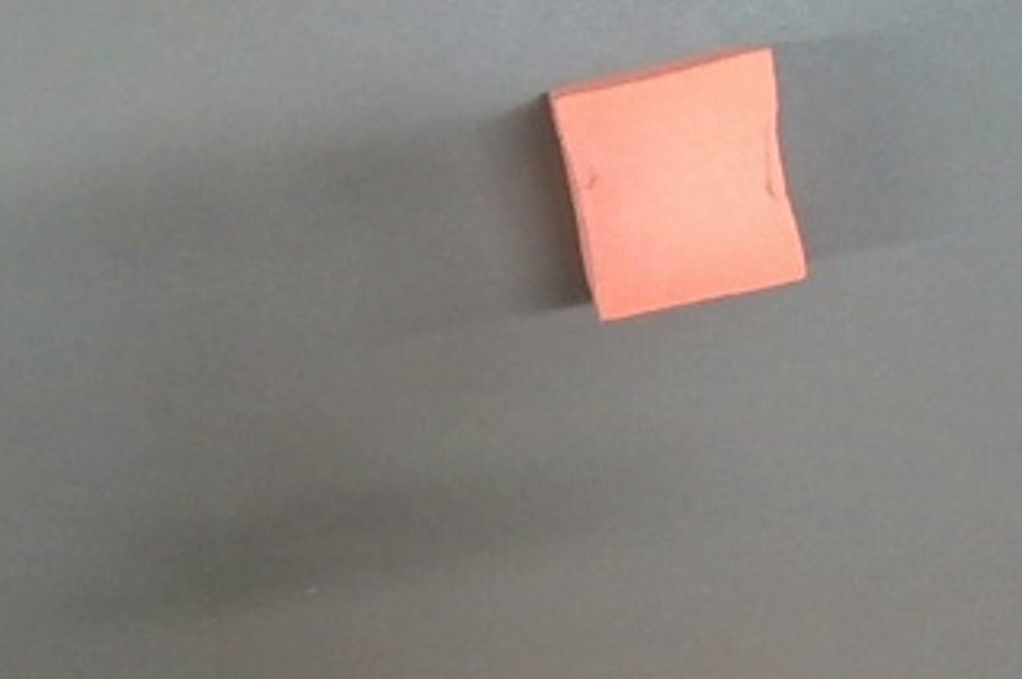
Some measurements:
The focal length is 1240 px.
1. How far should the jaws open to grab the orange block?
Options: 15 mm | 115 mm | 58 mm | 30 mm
58 mm
